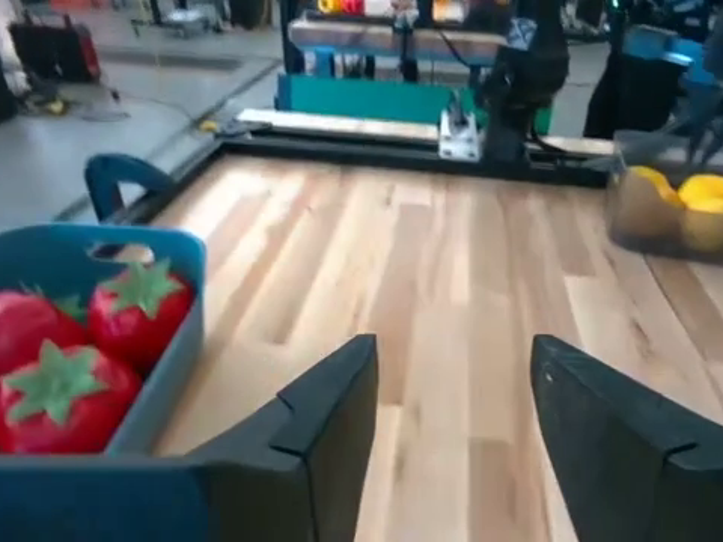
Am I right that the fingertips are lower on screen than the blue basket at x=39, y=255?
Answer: Yes.
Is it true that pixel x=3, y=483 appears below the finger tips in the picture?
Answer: Yes.
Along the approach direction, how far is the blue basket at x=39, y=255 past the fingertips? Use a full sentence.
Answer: Projected onto the approach axis, the distance from the fingertips to the blue basket comes to 0.219m.
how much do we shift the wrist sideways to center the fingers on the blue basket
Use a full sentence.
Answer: The lateral move that lines the hand up with the blue basket is 0.270m left.
